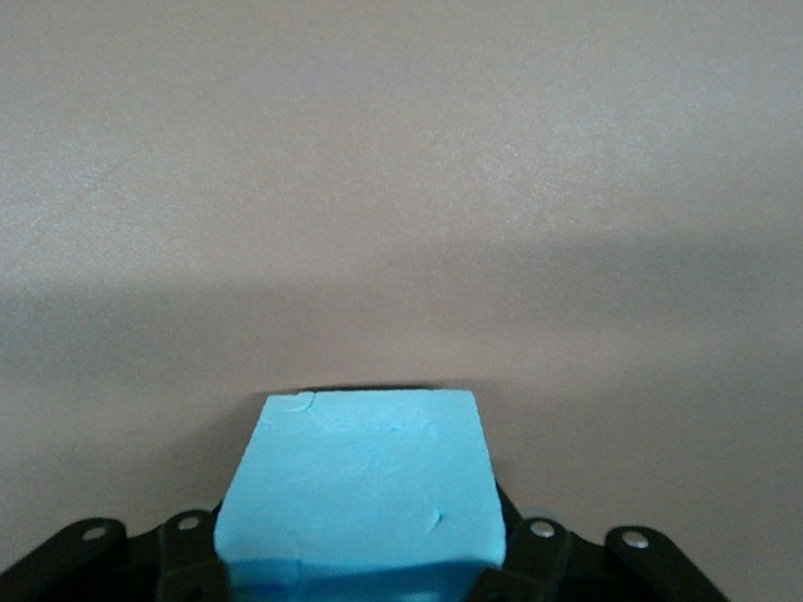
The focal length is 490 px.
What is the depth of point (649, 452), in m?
0.168
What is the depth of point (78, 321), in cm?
14.7
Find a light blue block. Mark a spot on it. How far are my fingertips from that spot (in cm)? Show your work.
Where the fingertips would meet: at (374, 490), depth ≈ 16.4 cm
Light blue block: at (360, 498), depth ≈ 10.8 cm
Forward = object depth − fingertip depth = 10.8 − 16.4 = -5.6 cm
Right of the fingertips ≈ 0.0 cm
Down from the fingertips ≈ -2.0 cm
Distance = √(forward² + right² + down²) = √((-5.6)² + 0.0² + (-2.0)²) = 5.9 cm
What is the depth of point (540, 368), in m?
0.161
